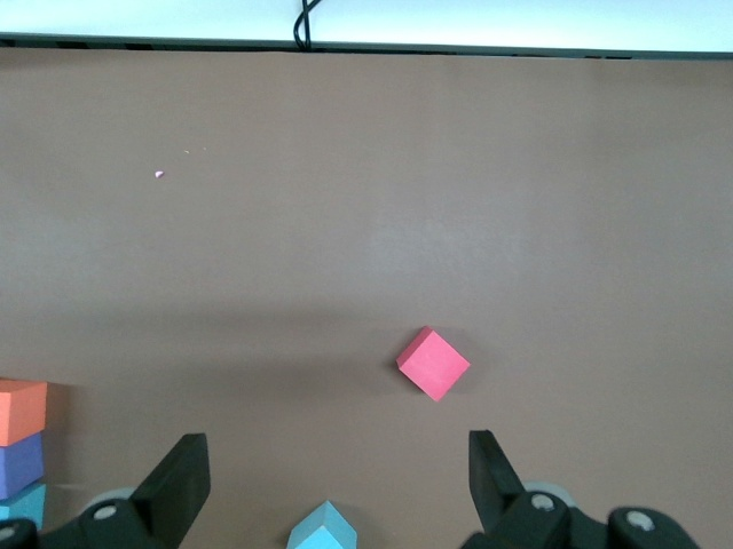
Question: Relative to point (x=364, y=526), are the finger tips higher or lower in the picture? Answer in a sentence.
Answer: The finger tips are higher in the picture.

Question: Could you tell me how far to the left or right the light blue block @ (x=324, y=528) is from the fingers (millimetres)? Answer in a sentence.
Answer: It's 38 mm left.

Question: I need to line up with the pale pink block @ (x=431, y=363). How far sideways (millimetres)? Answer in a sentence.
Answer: It comes to 85 mm right.

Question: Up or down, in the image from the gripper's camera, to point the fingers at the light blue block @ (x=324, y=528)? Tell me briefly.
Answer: Down, as the camera sees it.

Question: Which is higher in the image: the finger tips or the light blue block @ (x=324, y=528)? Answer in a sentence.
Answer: In the image, the finger tips appear higher than the light blue block @ (x=324, y=528).

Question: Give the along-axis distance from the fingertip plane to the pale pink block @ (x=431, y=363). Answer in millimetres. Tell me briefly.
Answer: 339 mm ahead.

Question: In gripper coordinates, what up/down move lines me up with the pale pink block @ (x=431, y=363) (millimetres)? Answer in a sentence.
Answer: Go 80 mm down.

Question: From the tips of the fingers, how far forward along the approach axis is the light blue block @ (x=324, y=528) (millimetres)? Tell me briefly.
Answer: Around 320 mm to go.

